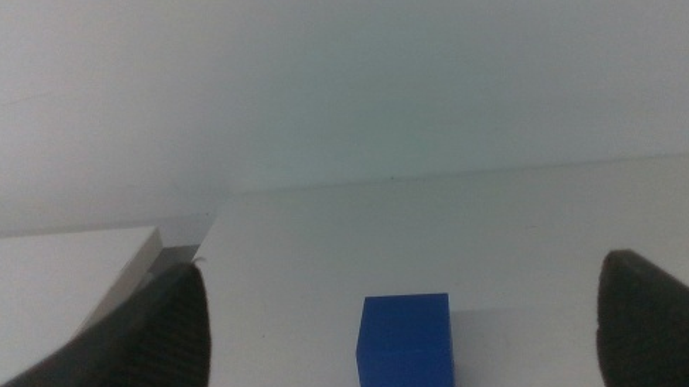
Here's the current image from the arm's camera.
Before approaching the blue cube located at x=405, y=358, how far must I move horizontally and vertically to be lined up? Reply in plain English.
Lining up the fingers on the blue cube located at x=405, y=358 means moving them 0.9 centimetres to the right and 15.5 centimetres down.
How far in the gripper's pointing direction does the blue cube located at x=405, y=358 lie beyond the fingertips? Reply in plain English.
The remaining forward travel before the fingers are even with the blue cube located at x=405, y=358 is 17.4 centimetres.
